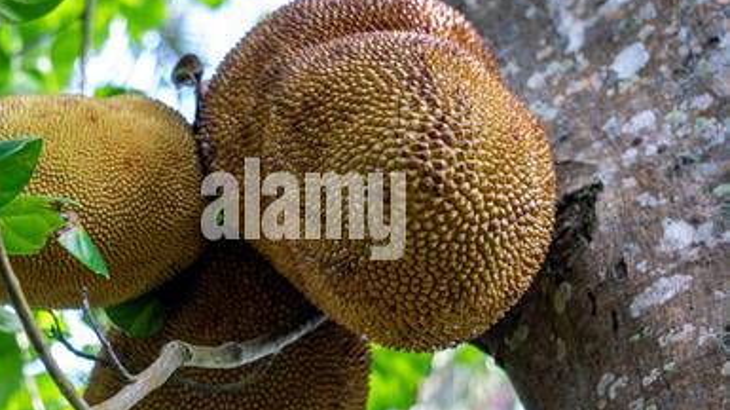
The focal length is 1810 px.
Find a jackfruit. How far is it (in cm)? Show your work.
Location: (401, 128)
Endpoints: (279, 10), (503, 314)
Apparent size = √((503 − 279)² + (314 − 10)²) = 378 px
Real size ≈ 29.4 cm
Distance from the camera = focal length × real size / apparent size = 1810 × 29.4 / 378 = 140.8 cm
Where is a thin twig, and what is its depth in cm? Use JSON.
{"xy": [133, 395], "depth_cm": 126.6}
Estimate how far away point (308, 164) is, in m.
1.443
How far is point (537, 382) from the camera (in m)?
1.529
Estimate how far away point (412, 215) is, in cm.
134.5
